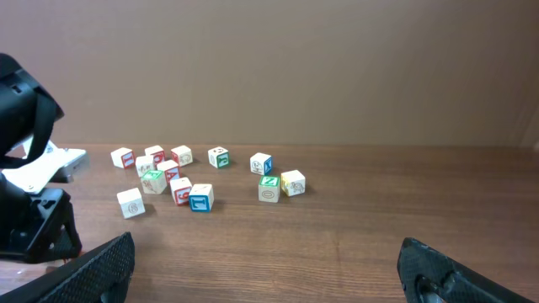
**Check whether the width of the pale cube near column 130, row 198 is under 7 cm.**
yes

**Determine the physical width of the blue-edged cube near column 200, row 194.**
3.6 cm

**How far does the camera sit from the blue-edged cube near column 200, row 194?**
40.9 cm

